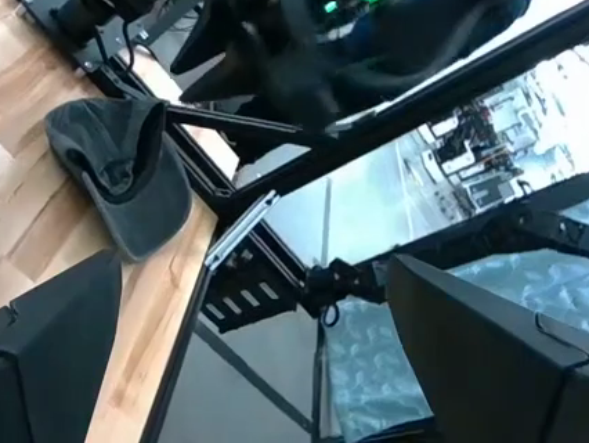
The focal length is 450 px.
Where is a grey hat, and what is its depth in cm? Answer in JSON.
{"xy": [122, 168], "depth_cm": 59.8}
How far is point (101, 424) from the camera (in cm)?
44.4
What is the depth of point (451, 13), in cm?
24.5
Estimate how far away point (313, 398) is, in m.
2.194
